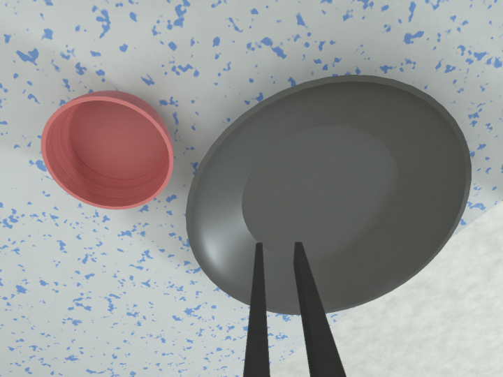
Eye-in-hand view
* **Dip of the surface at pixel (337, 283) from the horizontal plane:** 32 degrees
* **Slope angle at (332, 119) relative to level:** 29 degrees
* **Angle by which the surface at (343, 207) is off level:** 0 degrees
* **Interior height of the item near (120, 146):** 3.4cm
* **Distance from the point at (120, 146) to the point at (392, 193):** 26.0cm
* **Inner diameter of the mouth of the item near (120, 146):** 8.7cm
